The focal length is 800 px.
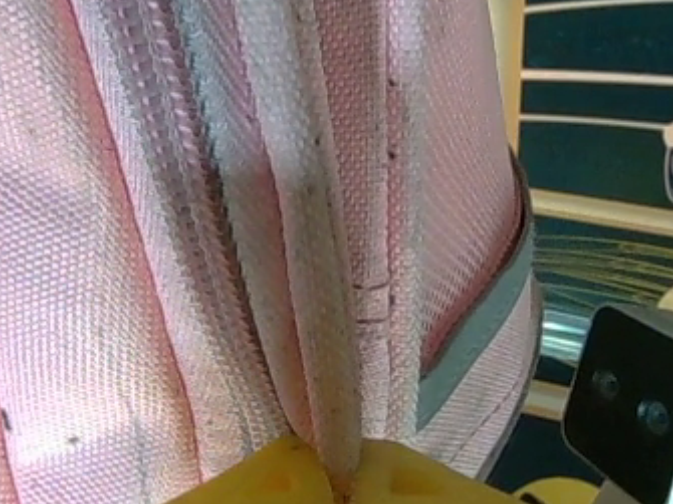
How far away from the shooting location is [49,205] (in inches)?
3.64

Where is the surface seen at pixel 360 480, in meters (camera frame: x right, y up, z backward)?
(0.002, -0.023, -0.082)

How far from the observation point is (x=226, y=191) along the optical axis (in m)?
0.087

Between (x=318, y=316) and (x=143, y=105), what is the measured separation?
0.094 feet

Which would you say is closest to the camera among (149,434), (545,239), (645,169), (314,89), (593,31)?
(314,89)

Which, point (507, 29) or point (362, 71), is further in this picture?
point (507, 29)

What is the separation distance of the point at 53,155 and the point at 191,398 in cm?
3.4

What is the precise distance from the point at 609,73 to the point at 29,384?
59.5 cm

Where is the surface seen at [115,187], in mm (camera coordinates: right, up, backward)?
(-25, 7, -90)

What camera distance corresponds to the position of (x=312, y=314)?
83 mm

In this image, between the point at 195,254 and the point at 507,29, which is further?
the point at 507,29

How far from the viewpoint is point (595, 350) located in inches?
8.88

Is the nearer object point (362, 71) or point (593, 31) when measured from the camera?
point (362, 71)

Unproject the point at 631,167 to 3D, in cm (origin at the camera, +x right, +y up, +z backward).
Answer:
(26.4, 7.6, -71.2)

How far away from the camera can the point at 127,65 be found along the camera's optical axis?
80mm

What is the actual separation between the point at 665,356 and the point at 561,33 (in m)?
0.446

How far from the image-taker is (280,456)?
8.6 centimetres

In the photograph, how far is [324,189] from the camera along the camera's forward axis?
82mm

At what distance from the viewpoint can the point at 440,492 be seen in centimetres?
7.9

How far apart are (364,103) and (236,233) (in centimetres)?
2.3

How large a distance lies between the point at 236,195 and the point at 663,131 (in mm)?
646

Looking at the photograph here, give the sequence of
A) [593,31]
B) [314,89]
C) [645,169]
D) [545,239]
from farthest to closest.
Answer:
[545,239] → [645,169] → [593,31] → [314,89]

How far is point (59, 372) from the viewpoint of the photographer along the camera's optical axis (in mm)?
104
